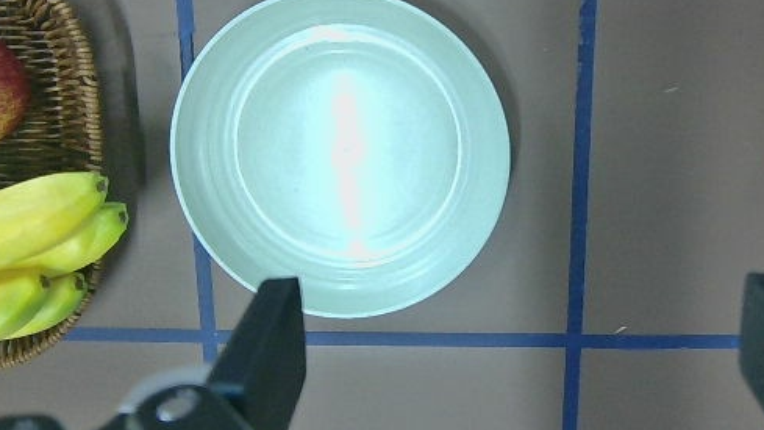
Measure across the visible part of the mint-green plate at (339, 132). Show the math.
Actual span ≈ 19.7 cm
Edges: (181, 86), (497, 214)
Span in pixels = √((497 - 181)² + (214 - 86)²) = 341 px
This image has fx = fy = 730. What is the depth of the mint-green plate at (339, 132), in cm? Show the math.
Depth = focal length × actual span / span in pixels = 730 × 19.7 / 341 = 42.2 cm
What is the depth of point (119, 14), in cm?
43.8
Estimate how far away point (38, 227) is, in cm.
36.6
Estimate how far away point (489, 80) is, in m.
0.414
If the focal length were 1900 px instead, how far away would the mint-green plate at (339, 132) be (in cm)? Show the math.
Depth = focal length × actual span / span in pixels = 1900 × 19.7 / 341 = 109.8 cm
